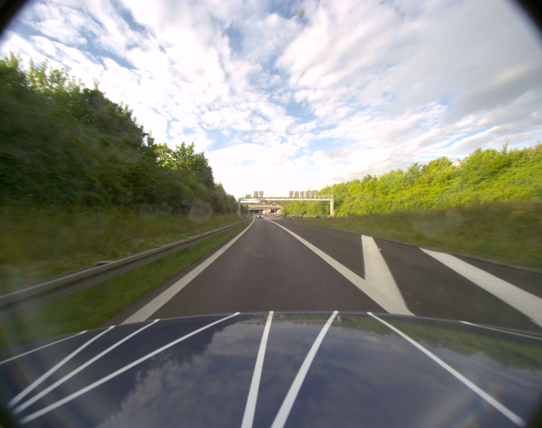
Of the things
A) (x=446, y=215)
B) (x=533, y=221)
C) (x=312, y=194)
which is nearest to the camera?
(x=533, y=221)

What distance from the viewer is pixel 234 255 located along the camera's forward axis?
25.8ft

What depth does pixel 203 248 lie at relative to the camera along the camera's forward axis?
9.30 m

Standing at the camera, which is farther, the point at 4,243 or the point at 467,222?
the point at 467,222

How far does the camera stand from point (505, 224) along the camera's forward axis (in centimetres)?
775

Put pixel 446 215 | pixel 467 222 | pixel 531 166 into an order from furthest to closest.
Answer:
pixel 531 166 → pixel 446 215 → pixel 467 222

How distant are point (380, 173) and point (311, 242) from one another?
241ft

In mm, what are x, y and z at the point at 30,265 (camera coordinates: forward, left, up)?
(4921, 6258, -1286)

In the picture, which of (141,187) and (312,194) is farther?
(312,194)

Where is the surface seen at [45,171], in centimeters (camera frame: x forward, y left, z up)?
(700, 833, 163)

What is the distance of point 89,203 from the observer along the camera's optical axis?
363 inches

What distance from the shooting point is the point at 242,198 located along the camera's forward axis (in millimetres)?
60528

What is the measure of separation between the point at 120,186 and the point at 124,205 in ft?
5.76

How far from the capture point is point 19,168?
261 inches

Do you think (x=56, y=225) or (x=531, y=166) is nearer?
(x=56, y=225)

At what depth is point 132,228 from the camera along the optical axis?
9044 mm

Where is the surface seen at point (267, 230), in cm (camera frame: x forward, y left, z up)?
(1883, 46, -139)

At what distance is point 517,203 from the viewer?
28.8 feet

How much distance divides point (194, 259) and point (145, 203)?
9.33 meters

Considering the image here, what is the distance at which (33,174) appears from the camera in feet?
21.3

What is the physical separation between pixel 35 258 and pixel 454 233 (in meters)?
15.6

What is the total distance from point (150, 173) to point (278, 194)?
163 ft

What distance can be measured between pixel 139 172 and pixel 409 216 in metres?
18.3
